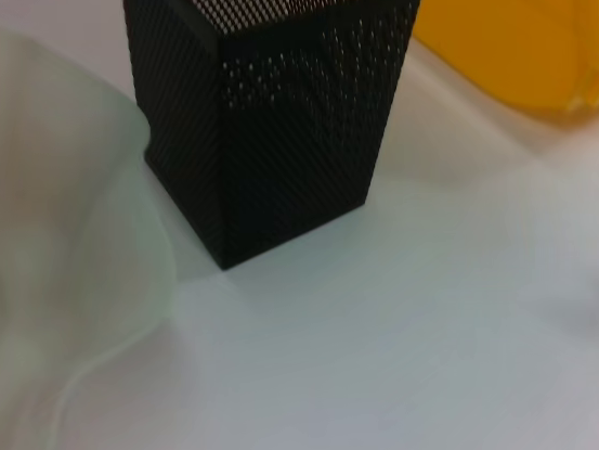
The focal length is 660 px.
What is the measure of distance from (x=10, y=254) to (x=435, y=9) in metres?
0.225

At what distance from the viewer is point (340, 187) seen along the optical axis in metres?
0.260

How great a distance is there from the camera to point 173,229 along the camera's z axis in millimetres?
266

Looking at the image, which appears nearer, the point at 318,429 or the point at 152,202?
the point at 318,429

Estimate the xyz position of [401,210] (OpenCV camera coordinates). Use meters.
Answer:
(0.044, -0.006, 0.284)

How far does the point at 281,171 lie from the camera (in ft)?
0.751

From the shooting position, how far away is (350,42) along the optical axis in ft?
0.653

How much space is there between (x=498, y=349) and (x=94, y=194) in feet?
0.518

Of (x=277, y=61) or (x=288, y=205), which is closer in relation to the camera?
(x=277, y=61)

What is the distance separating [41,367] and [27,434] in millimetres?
23

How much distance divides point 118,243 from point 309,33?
0.301ft

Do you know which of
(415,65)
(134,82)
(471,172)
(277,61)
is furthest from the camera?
(415,65)

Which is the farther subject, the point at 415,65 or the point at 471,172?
the point at 415,65

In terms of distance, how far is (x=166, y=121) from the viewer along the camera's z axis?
23.4 centimetres

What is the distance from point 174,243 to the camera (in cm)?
26.3

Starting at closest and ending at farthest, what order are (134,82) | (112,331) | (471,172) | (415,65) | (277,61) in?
(277,61) → (112,331) → (134,82) → (471,172) → (415,65)

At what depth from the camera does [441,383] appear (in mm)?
237

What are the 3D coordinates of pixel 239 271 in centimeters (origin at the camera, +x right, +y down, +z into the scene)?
(-2.3, 1.8, 25.7)

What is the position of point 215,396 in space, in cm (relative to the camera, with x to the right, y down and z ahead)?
(-2.9, 5.9, 22.6)

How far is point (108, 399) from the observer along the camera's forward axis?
22.3 cm

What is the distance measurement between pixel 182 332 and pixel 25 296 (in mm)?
58

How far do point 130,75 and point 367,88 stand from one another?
0.479 feet

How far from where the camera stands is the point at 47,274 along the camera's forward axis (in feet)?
0.801
